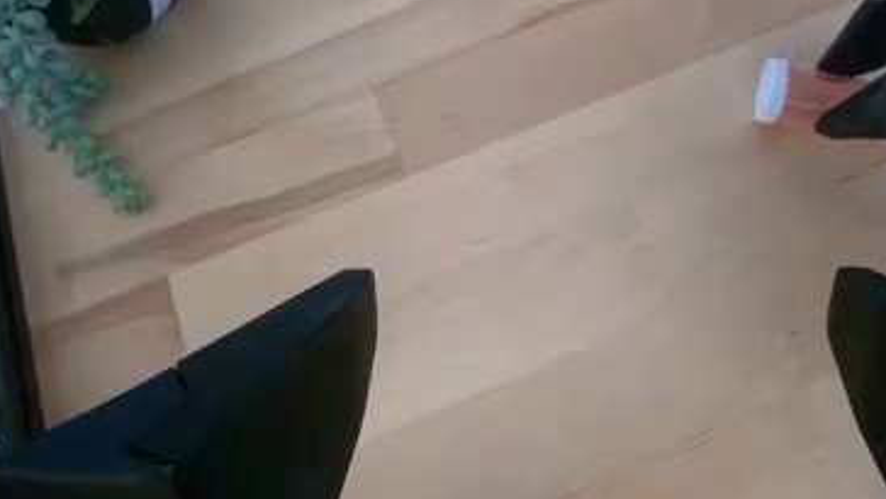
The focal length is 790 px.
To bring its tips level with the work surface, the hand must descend 20 centimeters.
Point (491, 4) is 0 centimeters above the work surface.
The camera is 31 centimeters above the work surface.
